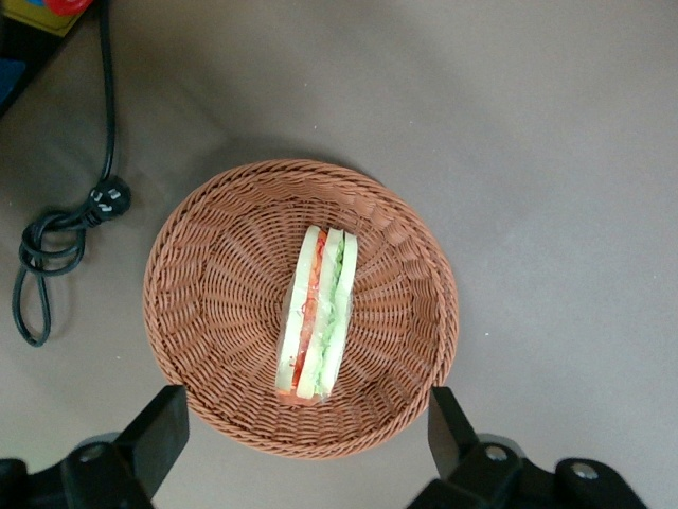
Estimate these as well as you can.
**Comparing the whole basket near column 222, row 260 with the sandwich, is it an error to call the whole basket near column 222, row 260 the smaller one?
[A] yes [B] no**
[A] yes

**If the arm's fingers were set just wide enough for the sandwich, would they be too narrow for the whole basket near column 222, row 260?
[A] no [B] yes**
[B] yes

